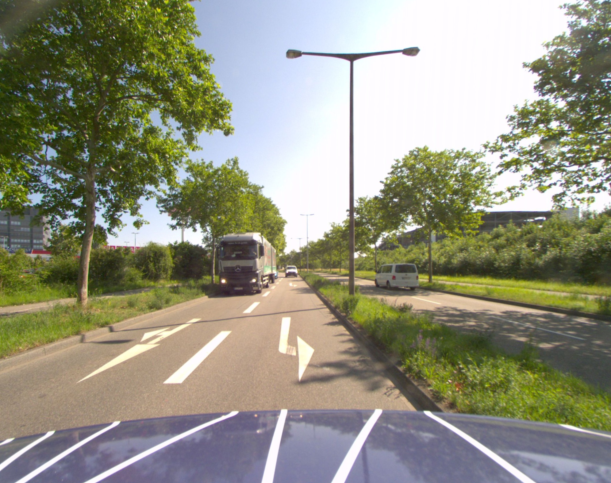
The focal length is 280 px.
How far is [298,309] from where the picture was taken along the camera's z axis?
10.8 m

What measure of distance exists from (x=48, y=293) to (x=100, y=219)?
7.42m

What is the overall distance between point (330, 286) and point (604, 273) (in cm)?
1898

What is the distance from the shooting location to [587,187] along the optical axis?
41.7 feet

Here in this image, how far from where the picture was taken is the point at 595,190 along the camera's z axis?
477 inches

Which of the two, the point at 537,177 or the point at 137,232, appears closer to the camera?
the point at 137,232

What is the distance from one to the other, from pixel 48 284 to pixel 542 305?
1017 inches

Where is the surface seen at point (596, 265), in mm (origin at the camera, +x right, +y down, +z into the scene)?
(20512, 1844, 21485)

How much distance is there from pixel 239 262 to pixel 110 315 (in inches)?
321

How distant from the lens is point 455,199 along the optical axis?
21.3m

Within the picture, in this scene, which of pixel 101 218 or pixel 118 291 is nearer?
pixel 101 218

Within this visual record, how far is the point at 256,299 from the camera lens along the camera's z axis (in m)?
14.4

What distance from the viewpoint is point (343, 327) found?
24.4ft

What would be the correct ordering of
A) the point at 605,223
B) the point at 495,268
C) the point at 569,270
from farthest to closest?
the point at 495,268, the point at 605,223, the point at 569,270

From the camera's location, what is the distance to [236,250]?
59.6 ft

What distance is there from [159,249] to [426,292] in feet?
77.8

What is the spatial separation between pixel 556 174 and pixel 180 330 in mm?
15122

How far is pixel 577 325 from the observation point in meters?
8.81

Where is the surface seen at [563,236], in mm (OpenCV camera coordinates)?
(23147, -271, 27377)

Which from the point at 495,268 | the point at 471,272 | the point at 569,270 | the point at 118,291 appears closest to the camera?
the point at 118,291

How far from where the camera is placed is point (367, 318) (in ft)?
23.7

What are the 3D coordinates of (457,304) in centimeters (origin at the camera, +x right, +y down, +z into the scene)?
(685, 292, 1306)

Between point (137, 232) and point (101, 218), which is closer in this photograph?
point (101, 218)
